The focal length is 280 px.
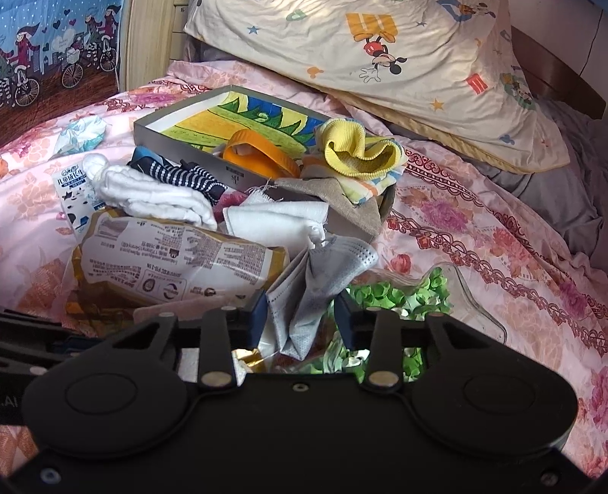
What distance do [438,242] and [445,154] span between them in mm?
236

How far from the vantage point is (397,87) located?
50.7cm

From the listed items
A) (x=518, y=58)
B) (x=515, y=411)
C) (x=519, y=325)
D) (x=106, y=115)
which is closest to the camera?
(x=515, y=411)

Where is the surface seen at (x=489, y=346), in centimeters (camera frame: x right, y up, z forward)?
(5.0, -3.3, 6.4)

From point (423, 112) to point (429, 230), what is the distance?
0.840 feet

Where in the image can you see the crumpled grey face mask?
(323, 274)

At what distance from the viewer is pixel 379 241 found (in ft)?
1.19

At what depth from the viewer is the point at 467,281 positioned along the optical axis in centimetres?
35.2

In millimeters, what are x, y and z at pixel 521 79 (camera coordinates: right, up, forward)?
(646, 465, 606)

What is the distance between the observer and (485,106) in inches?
18.99

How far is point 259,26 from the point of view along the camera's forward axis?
20.88 inches

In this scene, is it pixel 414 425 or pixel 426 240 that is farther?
pixel 426 240

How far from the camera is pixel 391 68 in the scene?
505 millimetres

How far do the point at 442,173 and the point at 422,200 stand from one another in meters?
0.11

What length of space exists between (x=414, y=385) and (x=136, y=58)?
4.537 ft

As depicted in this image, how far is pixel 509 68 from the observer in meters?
0.61

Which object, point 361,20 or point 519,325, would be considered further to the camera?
point 361,20

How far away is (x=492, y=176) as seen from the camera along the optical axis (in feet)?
1.66
